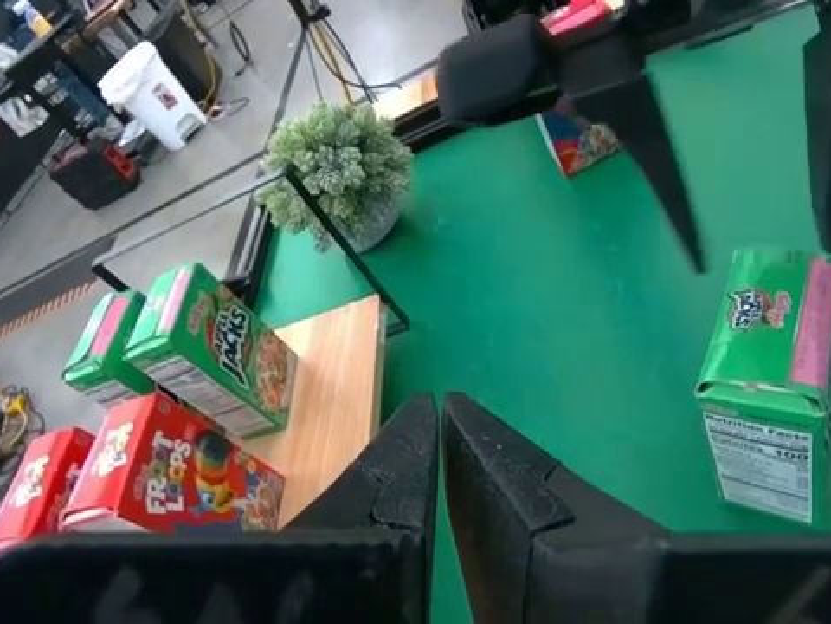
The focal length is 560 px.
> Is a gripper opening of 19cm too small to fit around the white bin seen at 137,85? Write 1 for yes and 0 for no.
1
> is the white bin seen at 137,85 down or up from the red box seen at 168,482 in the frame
Up
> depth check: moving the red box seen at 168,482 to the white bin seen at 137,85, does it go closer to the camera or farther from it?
Farther
